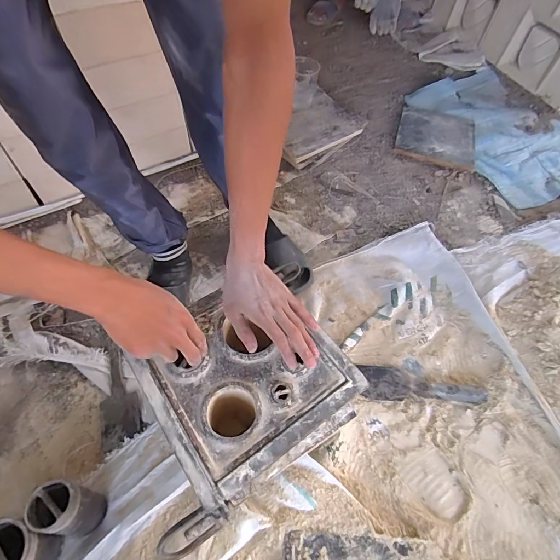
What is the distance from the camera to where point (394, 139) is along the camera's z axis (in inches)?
41.91

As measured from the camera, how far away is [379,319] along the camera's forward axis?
0.742 metres

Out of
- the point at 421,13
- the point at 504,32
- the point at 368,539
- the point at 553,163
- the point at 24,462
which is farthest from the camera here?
the point at 421,13

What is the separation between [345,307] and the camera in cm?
77.0

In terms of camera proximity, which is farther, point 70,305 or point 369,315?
point 369,315

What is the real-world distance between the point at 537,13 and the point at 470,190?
67.1cm

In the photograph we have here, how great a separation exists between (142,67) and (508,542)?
1149mm

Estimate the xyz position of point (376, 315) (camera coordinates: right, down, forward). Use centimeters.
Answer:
(21.0, 7.7, 75.1)

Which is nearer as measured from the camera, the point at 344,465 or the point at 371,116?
the point at 344,465

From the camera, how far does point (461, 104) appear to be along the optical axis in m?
1.174

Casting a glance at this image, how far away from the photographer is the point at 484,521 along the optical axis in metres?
0.564

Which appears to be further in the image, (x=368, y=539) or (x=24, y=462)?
(x=24, y=462)

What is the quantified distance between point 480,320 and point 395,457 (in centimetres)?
34.4

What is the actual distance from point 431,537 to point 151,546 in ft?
1.390

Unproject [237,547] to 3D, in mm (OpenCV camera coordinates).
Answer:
(-62, 397, 520)

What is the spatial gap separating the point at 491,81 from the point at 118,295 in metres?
1.475

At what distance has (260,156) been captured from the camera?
372 mm

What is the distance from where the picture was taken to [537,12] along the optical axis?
109.6cm

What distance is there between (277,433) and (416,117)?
107.6 cm

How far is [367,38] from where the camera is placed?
4.368ft

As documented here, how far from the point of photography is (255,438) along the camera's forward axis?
421 millimetres

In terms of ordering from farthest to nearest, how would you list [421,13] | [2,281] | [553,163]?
[421,13], [553,163], [2,281]

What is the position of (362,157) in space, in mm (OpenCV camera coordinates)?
(250, -370, 1049)
